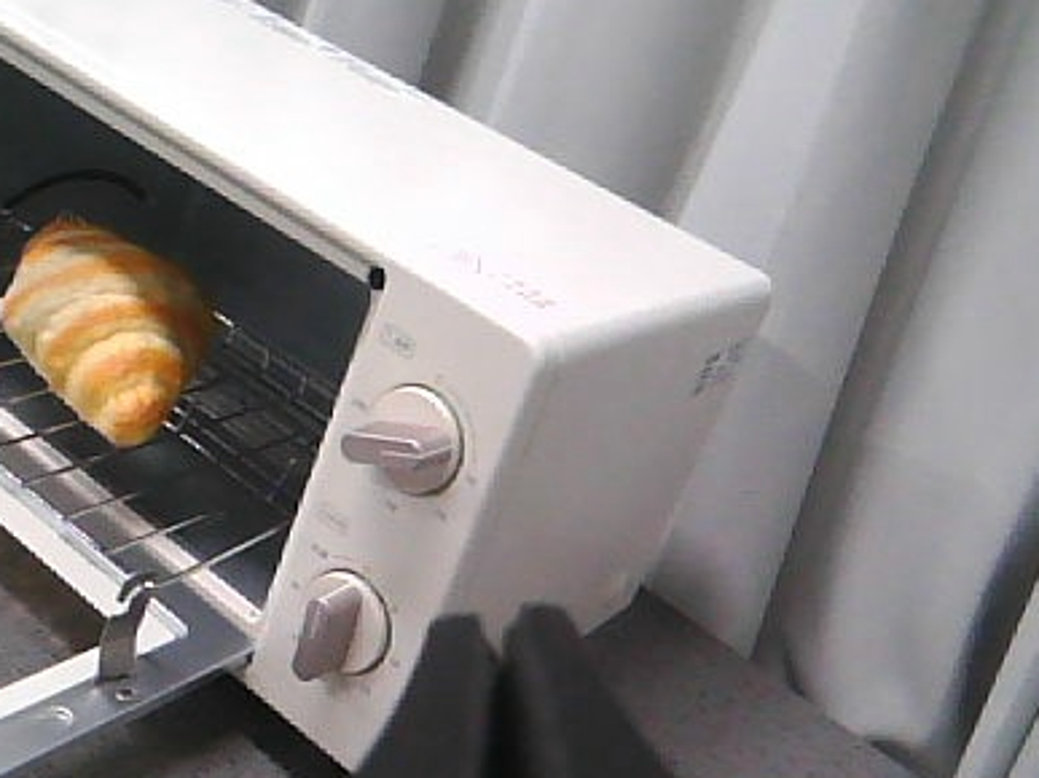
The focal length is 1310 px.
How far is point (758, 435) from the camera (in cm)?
67.6
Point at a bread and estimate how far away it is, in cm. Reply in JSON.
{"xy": [106, 315], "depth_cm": 51.7}
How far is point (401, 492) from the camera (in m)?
0.438
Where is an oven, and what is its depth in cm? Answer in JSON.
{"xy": [452, 401], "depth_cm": 42.3}
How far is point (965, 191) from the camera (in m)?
0.658
